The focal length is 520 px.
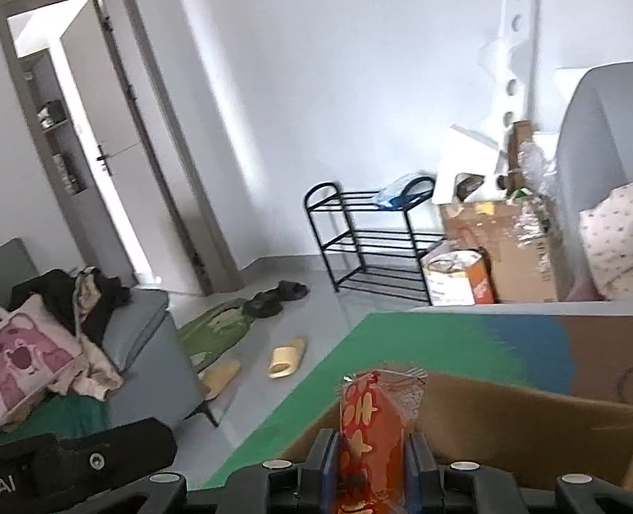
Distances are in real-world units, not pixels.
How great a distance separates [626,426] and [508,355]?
0.246m

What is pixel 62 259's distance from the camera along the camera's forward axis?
7.401 feet

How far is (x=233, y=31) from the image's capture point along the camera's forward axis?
247.1cm

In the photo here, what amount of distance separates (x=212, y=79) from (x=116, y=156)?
86.8 cm

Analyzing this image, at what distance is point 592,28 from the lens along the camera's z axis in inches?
58.30

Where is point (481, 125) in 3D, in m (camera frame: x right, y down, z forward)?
(0.616, -0.515, 1.878)

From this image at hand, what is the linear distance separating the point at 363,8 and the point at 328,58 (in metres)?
0.299

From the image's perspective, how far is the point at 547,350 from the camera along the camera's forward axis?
405 millimetres

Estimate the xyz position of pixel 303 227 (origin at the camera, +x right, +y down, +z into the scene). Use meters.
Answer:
(-0.070, -0.161, 2.787)

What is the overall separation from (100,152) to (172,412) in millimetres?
2236

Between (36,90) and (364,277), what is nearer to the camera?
(364,277)

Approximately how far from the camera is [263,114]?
260.2 cm

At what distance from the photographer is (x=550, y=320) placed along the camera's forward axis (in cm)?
44.5

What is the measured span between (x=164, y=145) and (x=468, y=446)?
110.38 inches

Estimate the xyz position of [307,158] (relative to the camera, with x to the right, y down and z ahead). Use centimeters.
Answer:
(-4.8, -49.0, 255.1)

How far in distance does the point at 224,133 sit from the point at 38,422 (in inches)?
74.41

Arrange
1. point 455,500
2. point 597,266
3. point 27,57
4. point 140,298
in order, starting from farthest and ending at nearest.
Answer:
point 27,57
point 140,298
point 597,266
point 455,500

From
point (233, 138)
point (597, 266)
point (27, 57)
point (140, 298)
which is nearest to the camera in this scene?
point (597, 266)

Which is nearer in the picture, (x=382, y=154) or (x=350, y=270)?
(x=382, y=154)

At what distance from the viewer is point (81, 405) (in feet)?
4.644

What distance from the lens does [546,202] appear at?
1619 millimetres

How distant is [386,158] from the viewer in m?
2.268
